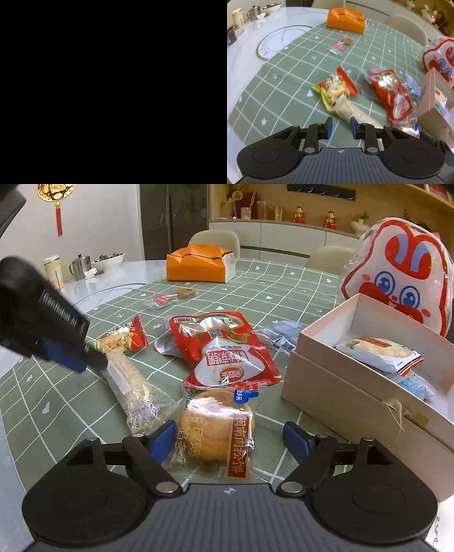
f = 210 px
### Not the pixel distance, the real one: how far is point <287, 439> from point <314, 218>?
A string stretched from point <287, 439> to point <314, 218> would measure 156.7 cm.

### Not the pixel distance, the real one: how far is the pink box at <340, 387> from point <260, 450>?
A string stretched from the pink box at <340, 387> to point <260, 450> would measure 7.4 cm.

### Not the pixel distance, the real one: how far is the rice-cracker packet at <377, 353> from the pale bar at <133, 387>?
A string stretched from the rice-cracker packet at <377, 353> to the pale bar at <133, 387> would measure 24.6 cm.

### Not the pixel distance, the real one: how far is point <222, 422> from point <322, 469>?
A string stretched from point <222, 422> to point <322, 469> would measure 7.1 cm.

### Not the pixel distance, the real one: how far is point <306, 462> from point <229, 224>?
A string stretched from point <306, 462> to point <229, 224> would measure 156.1 cm.

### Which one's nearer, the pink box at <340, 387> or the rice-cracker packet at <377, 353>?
In the comparison between the pink box at <340, 387> and the rice-cracker packet at <377, 353>, the closer to the camera is the pink box.

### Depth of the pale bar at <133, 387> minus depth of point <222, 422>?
Depth-wise, the pale bar at <133, 387> exceeds point <222, 422> by 3.9 cm.

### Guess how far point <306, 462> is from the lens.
In this image, the depth of point <306, 462> is roughly 6.9 cm.

